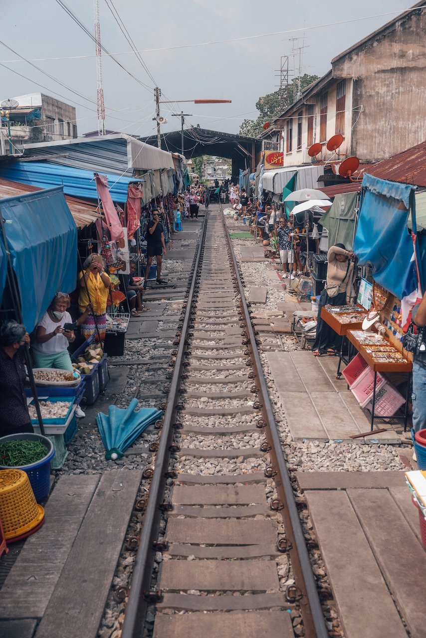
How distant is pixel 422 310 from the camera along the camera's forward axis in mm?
4918

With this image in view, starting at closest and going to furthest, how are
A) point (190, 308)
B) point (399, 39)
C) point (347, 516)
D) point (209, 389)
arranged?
1. point (347, 516)
2. point (209, 389)
3. point (190, 308)
4. point (399, 39)

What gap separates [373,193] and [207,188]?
4400cm

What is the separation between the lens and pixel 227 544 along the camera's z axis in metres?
4.60

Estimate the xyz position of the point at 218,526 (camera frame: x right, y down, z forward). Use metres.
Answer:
(0.05, 1.90, 4.85)

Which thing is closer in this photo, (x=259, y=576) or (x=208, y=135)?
(x=259, y=576)

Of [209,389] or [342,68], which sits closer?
[209,389]

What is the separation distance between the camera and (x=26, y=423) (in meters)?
5.67

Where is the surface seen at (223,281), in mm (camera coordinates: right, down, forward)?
(300, -1090, 15570)

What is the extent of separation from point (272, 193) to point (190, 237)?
519cm

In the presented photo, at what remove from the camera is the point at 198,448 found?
620cm

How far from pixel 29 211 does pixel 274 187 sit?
14.2 meters

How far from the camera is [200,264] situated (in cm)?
1852

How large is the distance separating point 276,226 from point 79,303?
526 inches

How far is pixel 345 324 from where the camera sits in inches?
317

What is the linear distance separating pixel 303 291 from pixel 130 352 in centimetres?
529

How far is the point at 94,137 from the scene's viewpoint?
13.3 m

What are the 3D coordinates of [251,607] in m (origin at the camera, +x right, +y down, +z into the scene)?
(0.28, 2.13, 3.91)

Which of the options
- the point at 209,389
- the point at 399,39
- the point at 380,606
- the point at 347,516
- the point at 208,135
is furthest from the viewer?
the point at 208,135

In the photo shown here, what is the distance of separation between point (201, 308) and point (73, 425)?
633 cm

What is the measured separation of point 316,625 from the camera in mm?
3584

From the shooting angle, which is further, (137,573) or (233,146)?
(233,146)

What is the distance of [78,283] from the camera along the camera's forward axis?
8586mm
